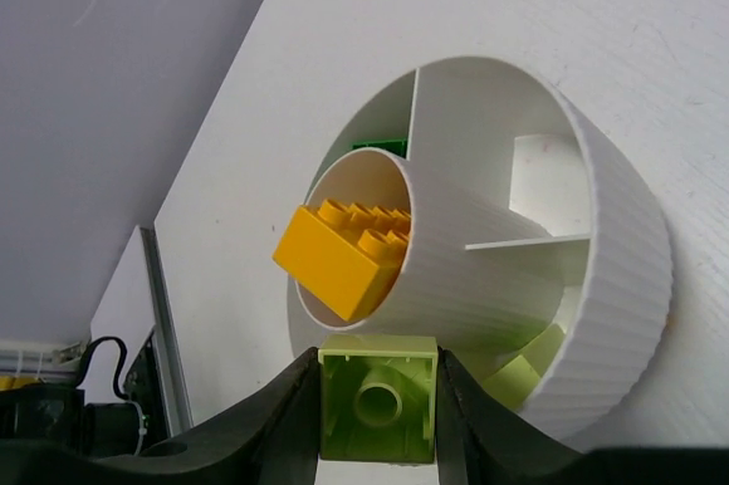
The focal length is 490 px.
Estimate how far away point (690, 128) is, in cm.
20.4
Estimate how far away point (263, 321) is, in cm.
42.7
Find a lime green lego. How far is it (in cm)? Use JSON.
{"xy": [378, 378], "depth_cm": 12.9}
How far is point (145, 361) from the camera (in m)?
0.59
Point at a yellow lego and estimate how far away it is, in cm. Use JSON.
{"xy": [342, 250], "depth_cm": 13.7}
